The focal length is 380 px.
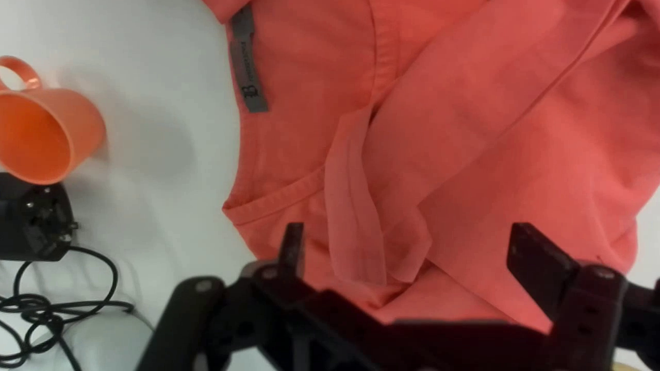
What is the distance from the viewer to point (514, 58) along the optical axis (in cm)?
17.2

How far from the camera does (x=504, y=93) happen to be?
0.174 m

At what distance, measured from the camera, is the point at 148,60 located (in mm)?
243

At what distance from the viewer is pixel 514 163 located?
0.214 metres

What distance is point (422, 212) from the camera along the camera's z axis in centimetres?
23.2

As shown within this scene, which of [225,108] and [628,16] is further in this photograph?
[225,108]

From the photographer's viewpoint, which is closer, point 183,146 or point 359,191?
point 359,191

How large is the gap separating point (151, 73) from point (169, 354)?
21.3cm

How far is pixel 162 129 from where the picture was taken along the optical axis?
263 mm

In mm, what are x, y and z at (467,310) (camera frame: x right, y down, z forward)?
(98, 90, 273)

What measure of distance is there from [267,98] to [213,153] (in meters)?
0.060

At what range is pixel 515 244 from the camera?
0.153 meters

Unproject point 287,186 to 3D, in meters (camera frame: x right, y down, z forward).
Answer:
(-0.031, 0.000, 0.262)

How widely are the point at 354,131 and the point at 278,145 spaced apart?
68 mm

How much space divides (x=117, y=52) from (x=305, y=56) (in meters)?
0.123

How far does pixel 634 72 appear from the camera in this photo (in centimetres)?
18.8

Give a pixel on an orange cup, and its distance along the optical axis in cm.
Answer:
(78, 129), 23.5 cm

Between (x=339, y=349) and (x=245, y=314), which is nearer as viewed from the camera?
(x=339, y=349)
